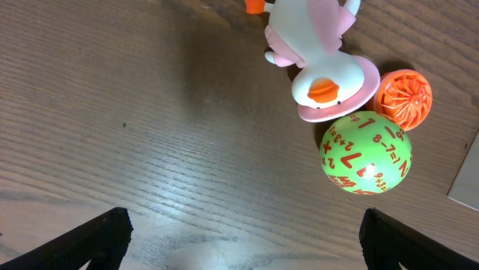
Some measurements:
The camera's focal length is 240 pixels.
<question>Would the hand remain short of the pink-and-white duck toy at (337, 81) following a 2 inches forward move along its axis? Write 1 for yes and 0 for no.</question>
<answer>1</answer>
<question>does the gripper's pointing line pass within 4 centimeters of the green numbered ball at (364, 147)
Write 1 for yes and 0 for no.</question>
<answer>0</answer>
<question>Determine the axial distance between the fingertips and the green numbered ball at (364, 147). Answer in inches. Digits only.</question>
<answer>2.9</answer>
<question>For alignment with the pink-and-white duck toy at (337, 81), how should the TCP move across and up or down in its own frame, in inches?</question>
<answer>2.6 right, 1.3 up</answer>
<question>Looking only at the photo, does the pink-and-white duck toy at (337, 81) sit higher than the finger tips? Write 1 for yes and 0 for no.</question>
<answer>1</answer>
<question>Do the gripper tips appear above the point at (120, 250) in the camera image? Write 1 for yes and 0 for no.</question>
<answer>1</answer>
